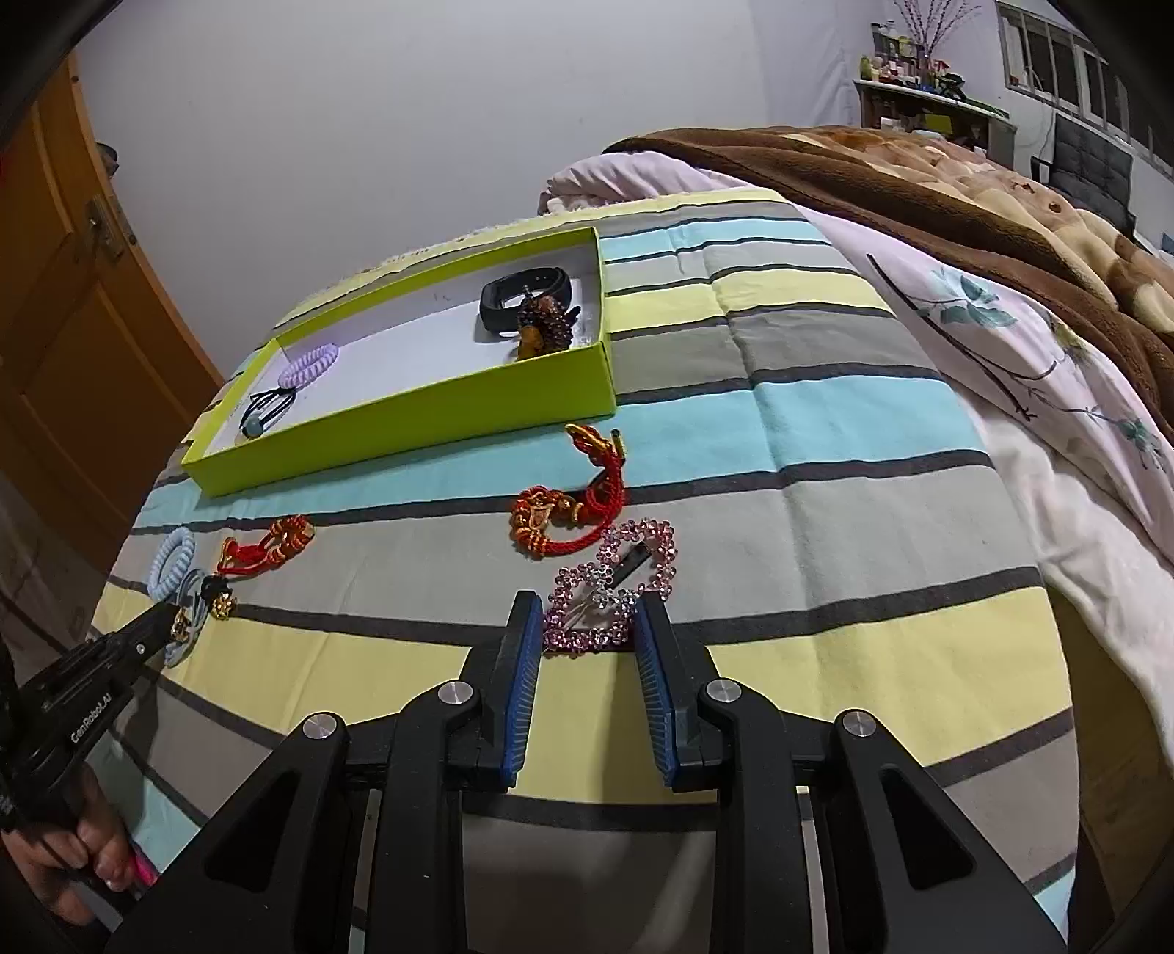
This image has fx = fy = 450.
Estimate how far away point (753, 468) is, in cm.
15.0
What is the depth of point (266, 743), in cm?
11.9
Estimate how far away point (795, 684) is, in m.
0.103
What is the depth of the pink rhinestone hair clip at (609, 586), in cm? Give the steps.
Actual span ≈ 3.6 cm
Edge pixels: (554, 586), (671, 586)
Apparent span = 671 − 554 = 117 px
Distance = focal length × actual span ÷ apparent span = 450 × 3.6 ÷ 117 = 13.8 cm
